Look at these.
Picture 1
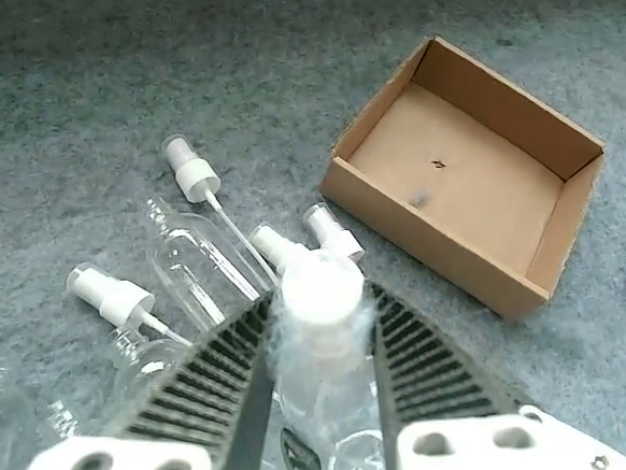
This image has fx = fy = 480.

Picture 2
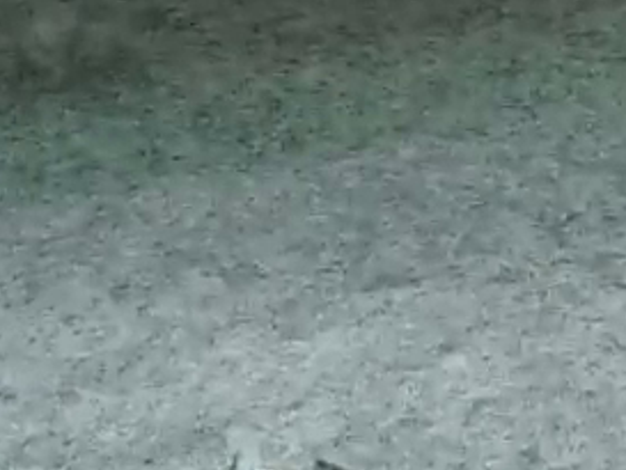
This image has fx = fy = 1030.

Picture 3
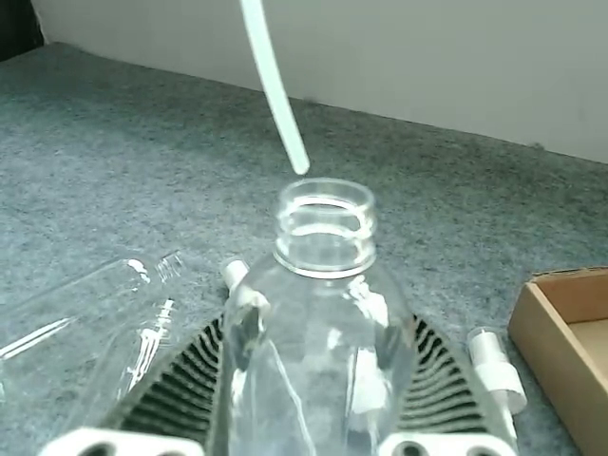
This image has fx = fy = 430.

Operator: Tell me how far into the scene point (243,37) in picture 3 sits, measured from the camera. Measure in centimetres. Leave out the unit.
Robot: 49.0
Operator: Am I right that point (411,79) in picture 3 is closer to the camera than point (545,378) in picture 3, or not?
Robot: No.
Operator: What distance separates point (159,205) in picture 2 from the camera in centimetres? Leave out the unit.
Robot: 33.4
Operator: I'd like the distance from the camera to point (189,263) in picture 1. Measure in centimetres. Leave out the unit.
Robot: 27.7
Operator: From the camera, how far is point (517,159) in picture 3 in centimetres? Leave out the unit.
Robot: 39.1
